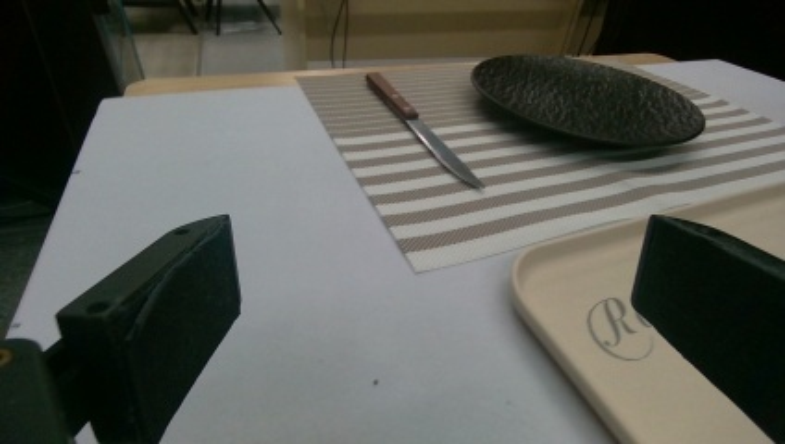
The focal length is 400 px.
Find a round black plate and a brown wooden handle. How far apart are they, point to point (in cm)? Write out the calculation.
Round black plate: pixel (578, 97), depth ~ 40.3 cm
Brown wooden handle: pixel (380, 86), depth ~ 38.4 cm
Difference across the image ~ 19.9 cm
Depth difference = 40.3 - 38.4 = 1.9 cm
Distance = sqrt(difference across the image**2 + depth difference**2) = sqrt(19.9**2 + 1.9**2) = 20.0 cm
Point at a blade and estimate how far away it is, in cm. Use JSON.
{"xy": [443, 152], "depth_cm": 30.6}
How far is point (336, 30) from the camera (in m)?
1.421
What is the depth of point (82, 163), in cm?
26.8
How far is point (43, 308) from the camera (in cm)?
17.9
